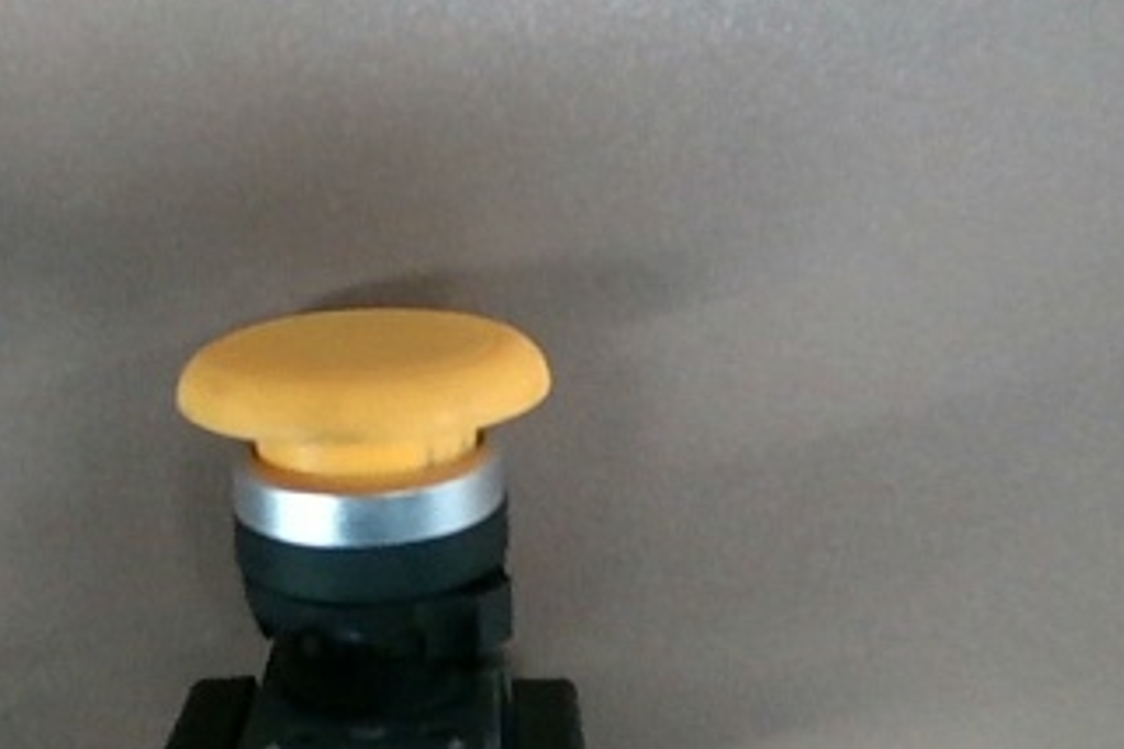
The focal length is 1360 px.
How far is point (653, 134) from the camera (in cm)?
16.2
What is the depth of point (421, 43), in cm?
15.9
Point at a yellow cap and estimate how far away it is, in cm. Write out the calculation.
Position in the image: (348, 397)
Opposite edges: (184, 410), (547, 384)
Span in pixels = sqrt((547 - 184)^2 + (410 - 384)^2) = 364 px
Physical span ≈ 3.8 cm
Depth = focal length * physical span / span in pixels = 1360 * 3.8 / 364 = 14.2 cm
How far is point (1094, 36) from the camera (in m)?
0.161
